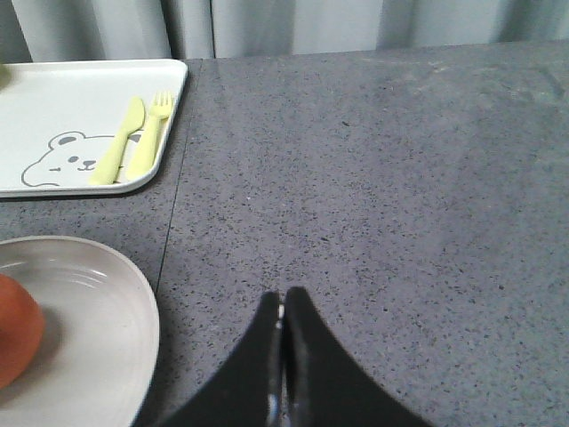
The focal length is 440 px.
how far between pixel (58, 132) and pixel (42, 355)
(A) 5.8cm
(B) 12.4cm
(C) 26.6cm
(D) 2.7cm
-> (C) 26.6cm
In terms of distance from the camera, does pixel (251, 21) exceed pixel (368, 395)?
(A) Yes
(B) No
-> (A) Yes
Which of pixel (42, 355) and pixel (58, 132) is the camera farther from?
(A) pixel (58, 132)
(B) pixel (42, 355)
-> (A) pixel (58, 132)
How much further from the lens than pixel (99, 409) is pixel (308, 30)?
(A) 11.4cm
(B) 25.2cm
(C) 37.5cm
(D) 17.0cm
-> (C) 37.5cm
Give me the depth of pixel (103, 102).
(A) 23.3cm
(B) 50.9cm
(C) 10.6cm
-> (B) 50.9cm
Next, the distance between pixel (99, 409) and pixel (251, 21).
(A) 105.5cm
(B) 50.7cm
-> (B) 50.7cm
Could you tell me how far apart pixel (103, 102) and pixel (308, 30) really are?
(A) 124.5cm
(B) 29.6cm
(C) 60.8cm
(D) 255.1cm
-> (B) 29.6cm
